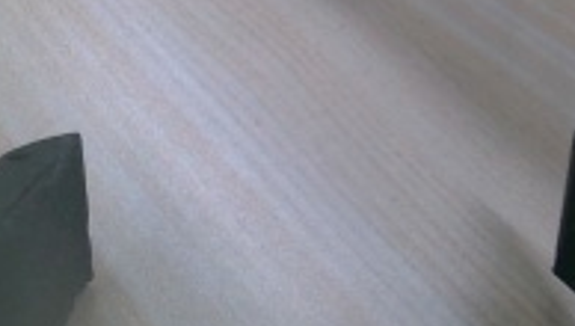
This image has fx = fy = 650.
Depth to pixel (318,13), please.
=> 13.6cm.
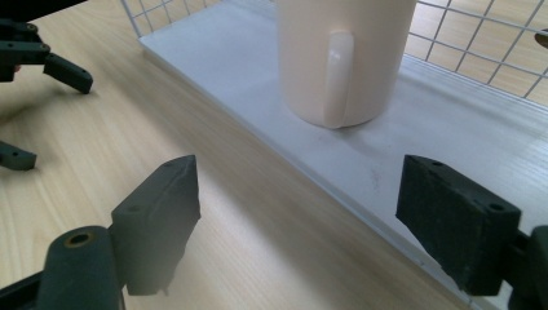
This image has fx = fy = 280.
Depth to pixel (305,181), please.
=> 19.4cm.
